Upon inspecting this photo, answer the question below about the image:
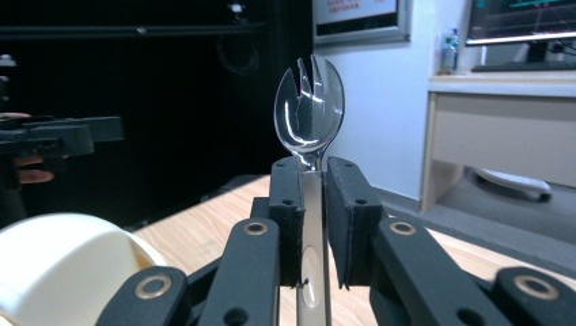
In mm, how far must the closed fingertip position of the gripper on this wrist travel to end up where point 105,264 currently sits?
208

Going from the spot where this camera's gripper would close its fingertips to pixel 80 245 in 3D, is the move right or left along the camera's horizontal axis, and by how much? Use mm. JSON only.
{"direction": "left", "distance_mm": 159}

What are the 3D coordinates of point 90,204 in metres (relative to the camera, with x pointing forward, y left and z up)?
(1.262, 0.848, -0.180)

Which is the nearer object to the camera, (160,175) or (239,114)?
(160,175)

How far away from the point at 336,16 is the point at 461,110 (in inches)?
32.12

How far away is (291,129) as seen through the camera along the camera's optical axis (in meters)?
0.121

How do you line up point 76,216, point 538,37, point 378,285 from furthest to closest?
point 538,37
point 76,216
point 378,285

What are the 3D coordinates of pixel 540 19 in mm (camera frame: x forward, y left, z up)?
(1325, -1139, 646)

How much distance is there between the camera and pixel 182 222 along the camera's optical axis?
61.7 cm

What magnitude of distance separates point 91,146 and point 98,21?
47.39 inches

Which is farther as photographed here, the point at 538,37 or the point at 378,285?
the point at 538,37

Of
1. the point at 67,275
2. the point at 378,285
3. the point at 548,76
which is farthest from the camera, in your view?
the point at 548,76

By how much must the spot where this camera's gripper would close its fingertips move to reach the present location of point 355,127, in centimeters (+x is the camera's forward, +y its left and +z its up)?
(164.6, -39.4, 21.9)

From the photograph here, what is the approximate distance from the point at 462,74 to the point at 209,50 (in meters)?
1.234

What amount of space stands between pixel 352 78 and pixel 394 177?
0.611 meters

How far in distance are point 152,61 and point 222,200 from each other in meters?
0.945

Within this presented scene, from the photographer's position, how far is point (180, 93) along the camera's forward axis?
143.2cm

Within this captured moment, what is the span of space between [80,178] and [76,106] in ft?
0.969

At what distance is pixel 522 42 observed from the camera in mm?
1410

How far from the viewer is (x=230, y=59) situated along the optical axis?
62.00 inches

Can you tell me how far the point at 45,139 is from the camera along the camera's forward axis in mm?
233

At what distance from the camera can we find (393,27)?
54.95 inches

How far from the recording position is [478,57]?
1.693 meters

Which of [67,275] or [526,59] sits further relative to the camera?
[526,59]

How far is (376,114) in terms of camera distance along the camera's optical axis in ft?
5.346

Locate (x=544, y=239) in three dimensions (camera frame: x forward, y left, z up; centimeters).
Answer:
(129.0, -112.9, -33.9)

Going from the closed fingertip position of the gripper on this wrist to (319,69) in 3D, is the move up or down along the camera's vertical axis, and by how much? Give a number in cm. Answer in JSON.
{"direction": "up", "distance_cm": 4.5}
